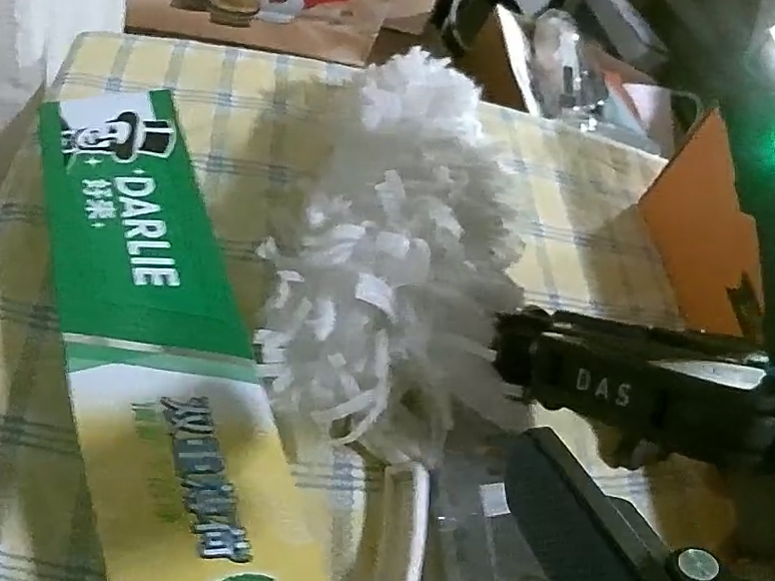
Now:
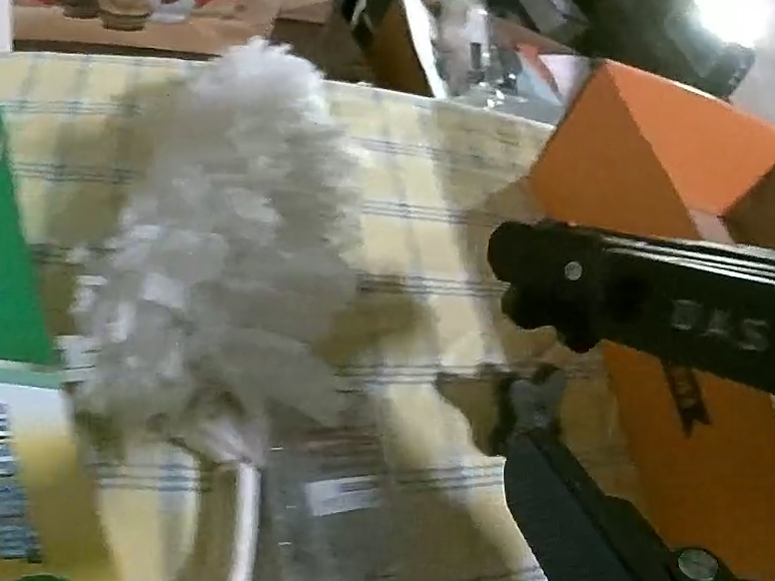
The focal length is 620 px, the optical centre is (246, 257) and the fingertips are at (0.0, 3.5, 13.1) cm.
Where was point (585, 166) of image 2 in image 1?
[690, 200]
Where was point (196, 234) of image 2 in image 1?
[403, 238]
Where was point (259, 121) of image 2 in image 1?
[437, 132]
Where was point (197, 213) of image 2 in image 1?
[391, 218]
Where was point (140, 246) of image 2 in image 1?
[343, 246]
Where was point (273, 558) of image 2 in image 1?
[437, 558]
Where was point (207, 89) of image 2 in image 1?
[378, 95]
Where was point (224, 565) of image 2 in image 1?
[394, 564]
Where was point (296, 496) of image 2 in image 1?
[466, 498]
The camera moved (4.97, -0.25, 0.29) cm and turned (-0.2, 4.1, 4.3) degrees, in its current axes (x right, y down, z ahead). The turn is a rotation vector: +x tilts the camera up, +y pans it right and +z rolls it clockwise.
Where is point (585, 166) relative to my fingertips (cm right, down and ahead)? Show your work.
Match in image 1: (690, 200)
Lens distortion: too large to triangulate
Estimated depth: about 30.0 cm
Right of the camera: about 18.5 cm
Down from the camera: about -5.0 cm
From the fingertips = (right, down, depth) - fingertips = (18.5, -5.0, 30.0) - (0.0, 3.5, 13.1) = (18.5, -8.5, 16.9) cm
If I closed now, would that point be between the fingertips? no
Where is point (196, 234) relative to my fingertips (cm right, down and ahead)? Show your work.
Match in image 1: (403, 238)
Lens distortion: small
Without the rotation = (403, 238) rotated by (0.2, -4.1, -4.3) degrees = (355, 226)
Shift in x = 355 - 196 = 159 px
Pixels from centre = 355 - 246 = 109 px
Depth = (focal length * move right - pixels from centre * move ahead) / shift = (620 * 4.97 - 109 * 0.29) / 159 = (3081.4 - 31.61) / 159 = 3049.79 / 159 = 19.2 cm
Right of the camera = (x - centre x) * depth / focal length = (196 - 246) * 19.2 / 620 = -1.5 cm
Down from the camera = (y - centre y) * depth / focal length = (234 - 257) * 19.2 / 620 = -0.7 cm
From the fingertips = (right, down, depth) - fingertips = (-1.5, -0.7, 19.2) - (0.0, 3.5, 13.1) = (-1.5, -4.2, 6.1) cm
If I closed now, would that point be between the fingertips? no
